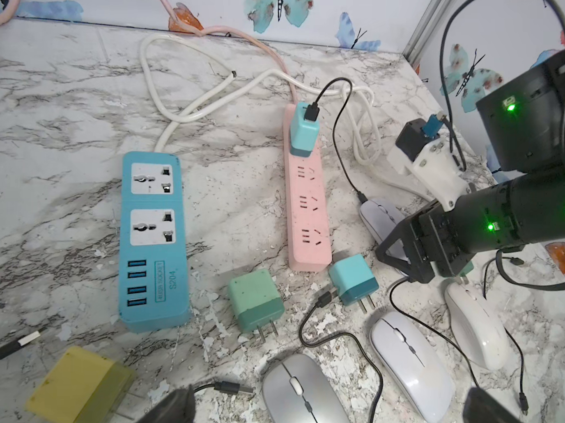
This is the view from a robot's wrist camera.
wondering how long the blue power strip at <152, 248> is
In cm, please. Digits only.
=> 16.1
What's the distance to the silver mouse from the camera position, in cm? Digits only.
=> 23.2
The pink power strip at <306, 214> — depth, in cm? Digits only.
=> 31.5
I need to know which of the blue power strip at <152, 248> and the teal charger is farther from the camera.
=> teal charger
